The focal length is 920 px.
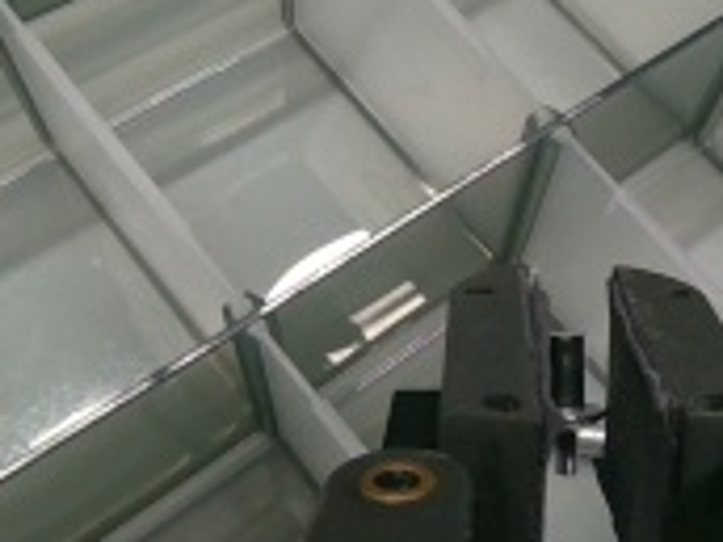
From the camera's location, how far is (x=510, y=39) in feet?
0.60

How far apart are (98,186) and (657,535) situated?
0.354ft

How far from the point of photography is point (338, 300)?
0.12 meters

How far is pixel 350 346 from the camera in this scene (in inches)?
5.84

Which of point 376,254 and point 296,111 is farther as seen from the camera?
point 296,111

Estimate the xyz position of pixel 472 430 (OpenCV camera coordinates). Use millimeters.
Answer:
(9, 13, 75)

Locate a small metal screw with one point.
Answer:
(577, 434)

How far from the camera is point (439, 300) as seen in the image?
0.505ft

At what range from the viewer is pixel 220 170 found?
16.7cm

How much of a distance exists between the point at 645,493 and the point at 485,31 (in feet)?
0.41

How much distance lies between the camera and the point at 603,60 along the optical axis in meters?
0.18

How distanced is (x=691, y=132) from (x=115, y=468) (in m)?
0.12

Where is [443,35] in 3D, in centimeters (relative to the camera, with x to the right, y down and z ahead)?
(1.2, -3.4, 13.5)

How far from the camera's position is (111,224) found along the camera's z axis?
0.16 meters

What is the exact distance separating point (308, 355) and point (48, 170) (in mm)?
63

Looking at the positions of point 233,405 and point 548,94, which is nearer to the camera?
point 233,405

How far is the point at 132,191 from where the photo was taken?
0.12 metres

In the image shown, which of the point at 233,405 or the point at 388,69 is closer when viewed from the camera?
the point at 233,405
